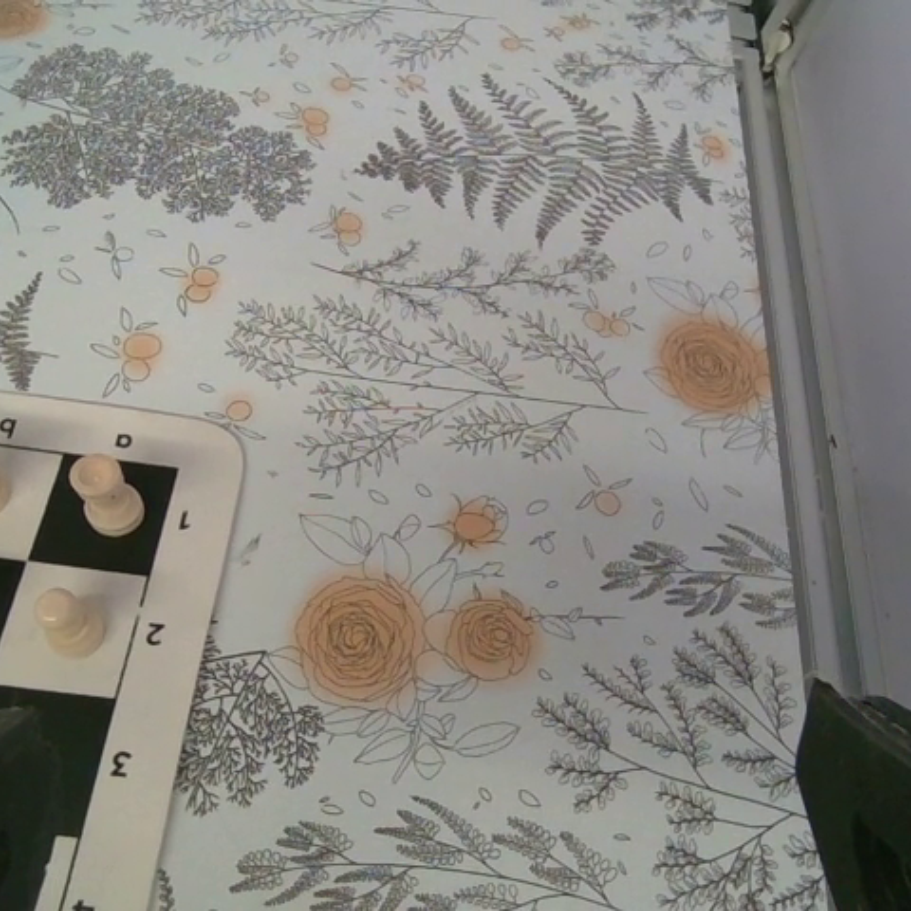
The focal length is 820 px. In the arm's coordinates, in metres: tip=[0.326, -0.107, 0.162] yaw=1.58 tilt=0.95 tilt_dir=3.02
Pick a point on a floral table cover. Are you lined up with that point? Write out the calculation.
Floral table cover: pixel (350, 226)
Going straight down, the gripper lands at: (352, 839)
Gap right in the picture ≈ -0.014 m
Gap up in the picture ≈ 0.221 m
Picture right, in the arm's axes = (cos(yaw), sin(yaw)) = (cos(1.58), sin(1.58)) = (-0.009, 1.000)
Picture up, in the arm's axes = (-sin(yaw), cos(yaw)) = (-1.000, -0.009)
Move = gap right × picture right + gap up × picture up = -0.014 × (-0.009, 1.000) + 0.221 × (-1.000, -0.009) = (-0.221, -0.016) m
Target = tip + move = (0.326, -0.107) + (-0.221, -0.016) = (0.105, -0.123) m
Length of the move = √((-0.221)² + (-0.016)²) = 0.222 m
Lined up (within 0.02 m)? 0.222 ≥ 0.02, so no
